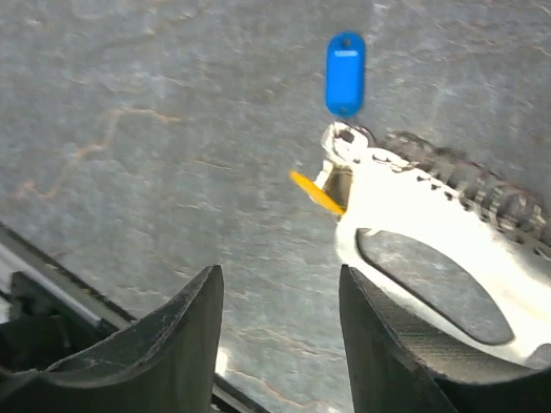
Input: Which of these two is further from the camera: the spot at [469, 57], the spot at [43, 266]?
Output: The farther one is the spot at [43, 266].
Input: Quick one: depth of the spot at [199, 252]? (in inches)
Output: Its depth is about 14.0 inches.
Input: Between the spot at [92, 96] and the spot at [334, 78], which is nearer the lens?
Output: Pretty sure it's the spot at [334, 78].
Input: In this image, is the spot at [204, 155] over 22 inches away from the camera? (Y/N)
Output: N
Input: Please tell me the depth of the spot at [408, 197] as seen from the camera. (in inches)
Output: Its depth is about 9.8 inches.
